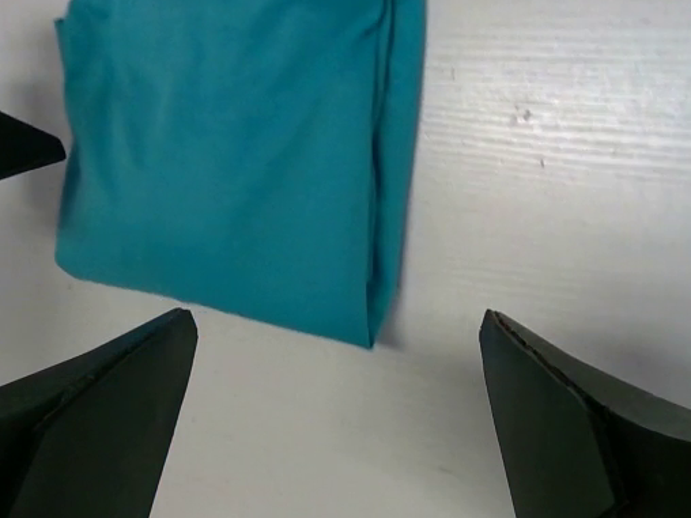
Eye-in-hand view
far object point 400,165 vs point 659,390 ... point 400,165
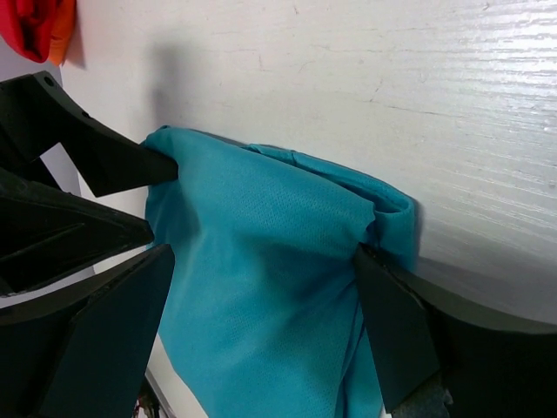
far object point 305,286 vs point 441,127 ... point 305,286
